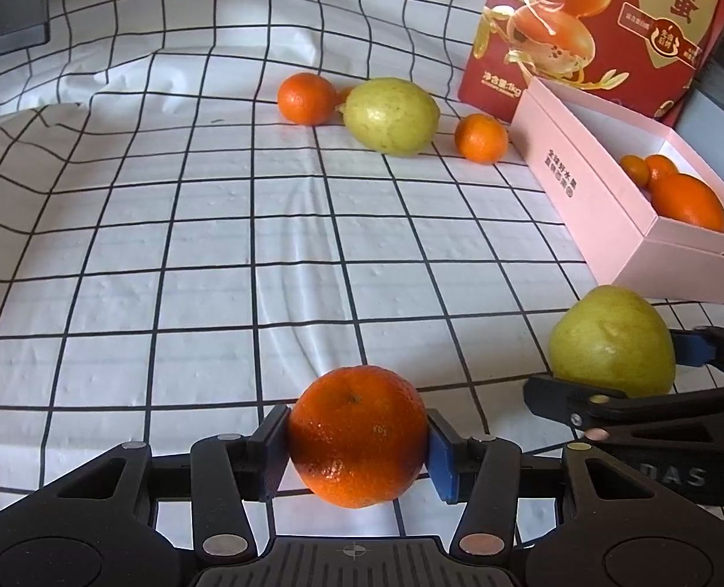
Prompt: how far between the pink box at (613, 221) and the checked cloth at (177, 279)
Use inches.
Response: 10.1 inches

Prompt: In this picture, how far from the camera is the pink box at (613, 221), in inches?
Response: 9.5 inches

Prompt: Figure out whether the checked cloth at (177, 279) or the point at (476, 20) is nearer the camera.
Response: the checked cloth at (177, 279)

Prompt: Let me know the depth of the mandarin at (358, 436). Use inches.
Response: 4.6 inches

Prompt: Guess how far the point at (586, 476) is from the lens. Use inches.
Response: 2.9 inches

